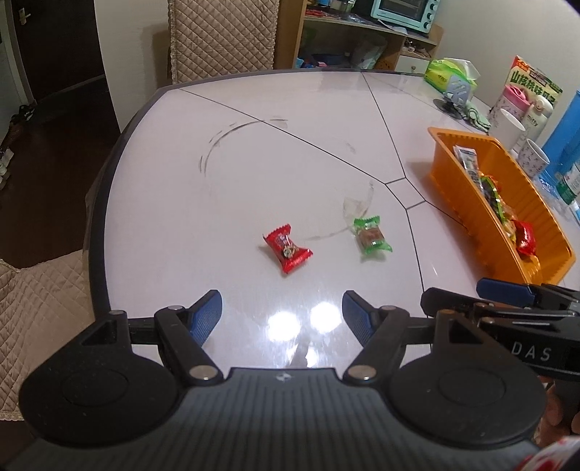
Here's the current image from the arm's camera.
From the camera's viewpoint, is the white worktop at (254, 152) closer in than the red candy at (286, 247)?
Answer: No
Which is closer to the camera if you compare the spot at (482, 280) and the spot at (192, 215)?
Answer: That would be the spot at (482, 280).
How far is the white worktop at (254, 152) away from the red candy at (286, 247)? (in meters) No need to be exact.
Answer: I get 0.16 m.
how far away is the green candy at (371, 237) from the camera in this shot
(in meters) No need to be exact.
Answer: Around 0.26 m.
